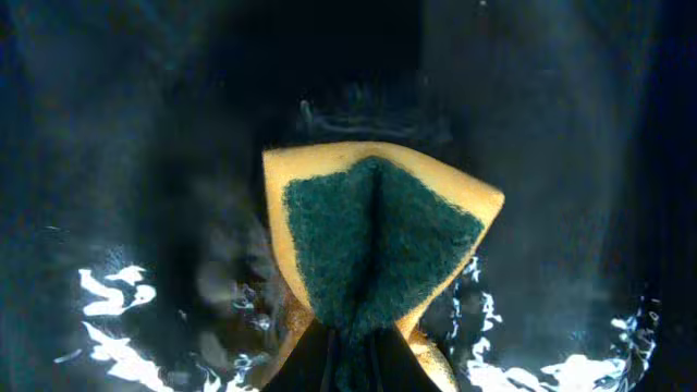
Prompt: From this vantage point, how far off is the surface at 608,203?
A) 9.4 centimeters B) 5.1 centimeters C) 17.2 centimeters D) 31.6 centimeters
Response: A

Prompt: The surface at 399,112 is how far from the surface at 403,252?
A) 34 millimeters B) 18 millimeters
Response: A

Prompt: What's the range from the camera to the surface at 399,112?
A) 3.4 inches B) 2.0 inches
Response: A

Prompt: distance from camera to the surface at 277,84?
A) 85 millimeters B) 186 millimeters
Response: A

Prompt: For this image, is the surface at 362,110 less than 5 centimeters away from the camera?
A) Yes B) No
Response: B

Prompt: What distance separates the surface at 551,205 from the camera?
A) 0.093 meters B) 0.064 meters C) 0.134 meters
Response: A

